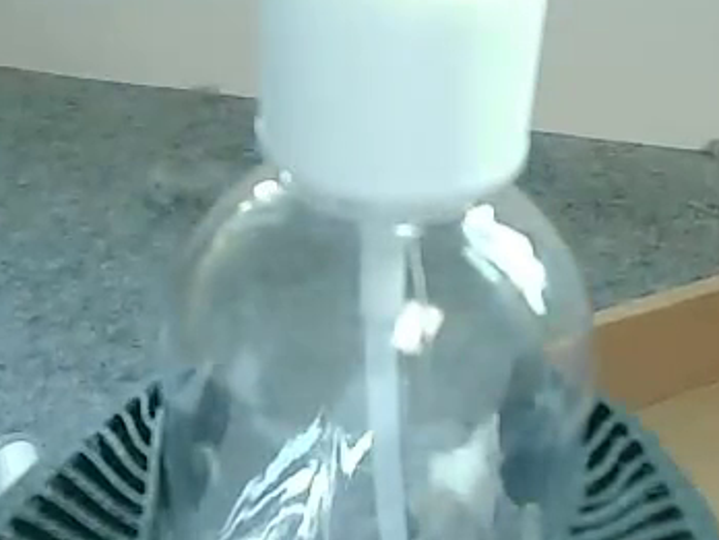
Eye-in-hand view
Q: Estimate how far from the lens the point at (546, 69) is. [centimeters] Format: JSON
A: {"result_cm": 45.5}
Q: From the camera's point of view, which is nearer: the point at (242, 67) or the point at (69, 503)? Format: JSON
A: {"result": "point at (69, 503)"}
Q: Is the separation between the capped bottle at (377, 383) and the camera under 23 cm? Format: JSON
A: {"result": true}
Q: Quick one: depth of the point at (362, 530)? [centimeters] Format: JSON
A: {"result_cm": 12.1}
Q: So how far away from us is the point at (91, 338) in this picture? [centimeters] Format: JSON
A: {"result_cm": 34.5}
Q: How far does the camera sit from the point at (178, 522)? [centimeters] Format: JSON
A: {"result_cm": 12.8}
